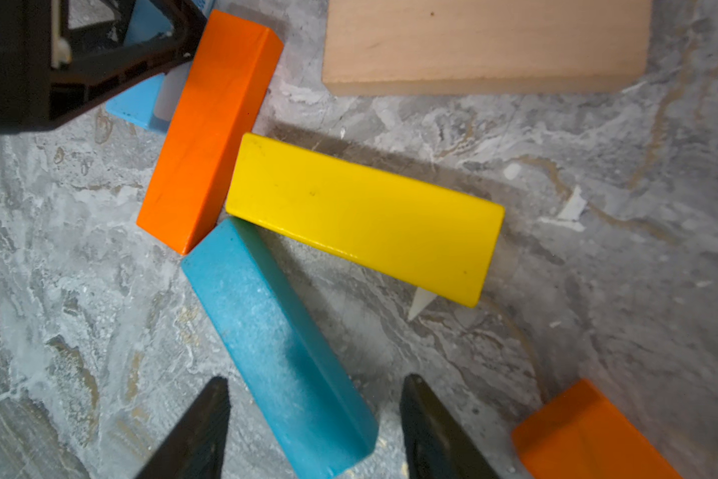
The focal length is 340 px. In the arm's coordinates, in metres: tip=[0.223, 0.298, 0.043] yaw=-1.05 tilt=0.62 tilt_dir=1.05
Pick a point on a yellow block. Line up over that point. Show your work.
Yellow block: at (366, 220)
Where the gripper would land: (347, 359)
Gap right in the image ~ 0.010 m
Gap up in the image ~ 0.047 m
Image right, in the arm's axes = (cos(yaw), sin(yaw)) = (cos(-1.05), sin(-1.05)) = (0.498, -0.867)
Image up, in the arm's axes = (-sin(yaw), cos(yaw)) = (0.867, 0.498)
Move = gap right * image right + gap up * image up = 0.010 * (0.498, -0.867) + 0.047 * (0.867, 0.498) = (0.046, 0.015) m
Goal = tip + move = (0.223, 0.298) + (0.046, 0.015) = (0.269, 0.313) m
Distance to move = sqrt(0.046**2 + 0.015**2) = 0.048 m
Already lined up (within 0.02 m)? 0.048 >= 0.02, so no
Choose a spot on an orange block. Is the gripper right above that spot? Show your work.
Orange block: at (210, 127)
Where the gripper would land: (347, 359)
Gap right in the image ~ -0.051 m
Gap up in the image ~ 0.081 m
Image right, in the arm's axes = (cos(yaw), sin(yaw)) = (cos(-1.05), sin(-1.05)) = (0.498, -0.867)
Image up, in the arm's axes = (-sin(yaw), cos(yaw)) = (0.867, 0.498)
Move = gap right * image right + gap up * image up = -0.051 * (0.498, -0.867) + 0.081 * (0.867, 0.498) = (0.045, 0.085) m
Goal = tip + move = (0.223, 0.298) + (0.045, 0.085) = (0.268, 0.383) m
Distance to move = sqrt(0.045**2 + 0.085**2) = 0.096 m
Lined up (within 0.02 m)? 0.096 >= 0.02, so no
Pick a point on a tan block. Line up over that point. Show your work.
Tan block: at (485, 29)
Where the gripper would land: (347, 359)
Gap right in the image ~ 0.047 m
Gap up in the image ~ 0.101 m
Image right, in the arm's axes = (cos(yaw), sin(yaw)) = (cos(-1.05), sin(-1.05)) = (0.498, -0.867)
Image up, in the arm's axes = (-sin(yaw), cos(yaw)) = (0.867, 0.498)
Move = gap right * image right + gap up * image up = 0.047 * (0.498, -0.867) + 0.101 * (0.867, 0.498) = (0.111, 0.010) m
Goal = tip + move = (0.223, 0.298) + (0.111, 0.010) = (0.334, 0.308) m
Distance to move = sqrt(0.111**2 + 0.010**2) = 0.111 m
Already lined up (within 0.02 m)? 0.111 >= 0.02, so no
